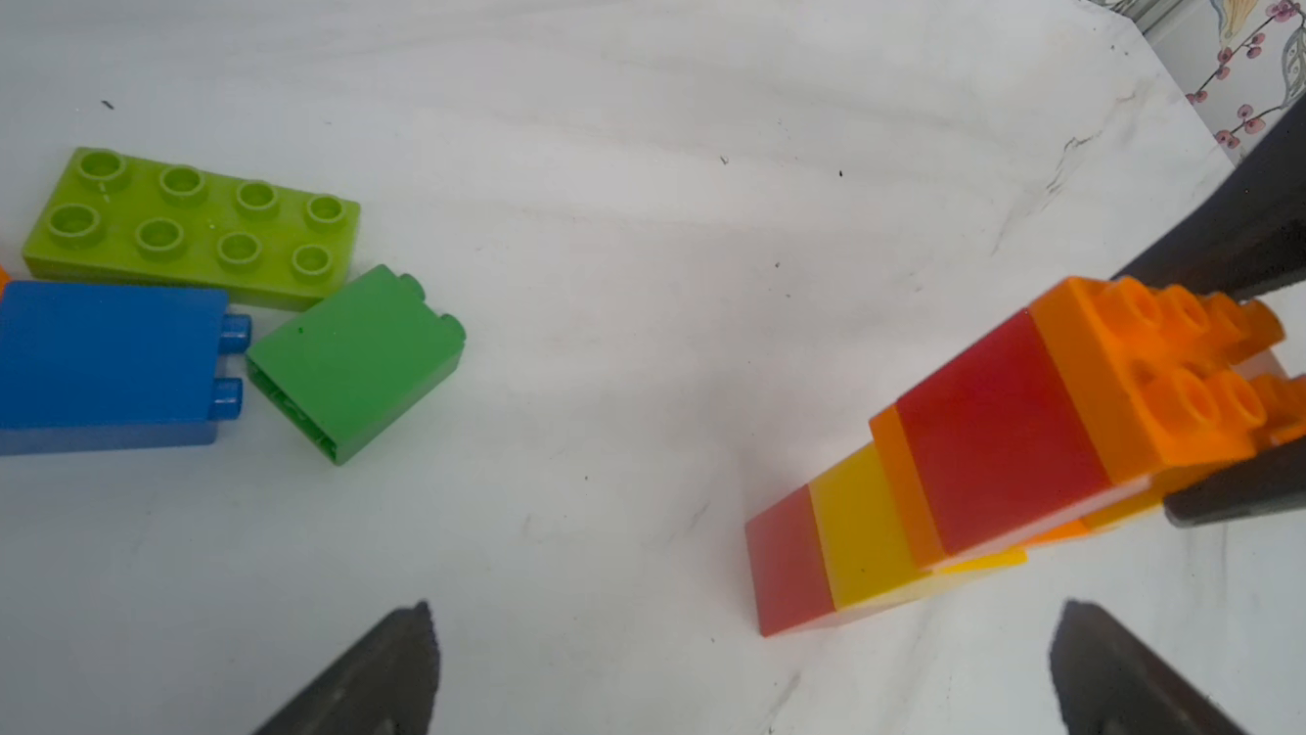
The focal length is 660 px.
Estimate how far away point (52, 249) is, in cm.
15.1
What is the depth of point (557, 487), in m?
0.189
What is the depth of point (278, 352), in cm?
15.8
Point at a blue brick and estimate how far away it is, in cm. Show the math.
Location: (95, 375)
Opposite edges: (103, 449), (109, 285)
Size in pixels = √((109 − 103)² + (449 − 285)²) = 164 px
Physical size ≈ 3.4 cm
Depth = focal length × physical size ÷ size in pixels = 660 × 3.4 ÷ 164 = 13.7 cm
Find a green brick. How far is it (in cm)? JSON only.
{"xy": [141, 220], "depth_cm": 16.3}
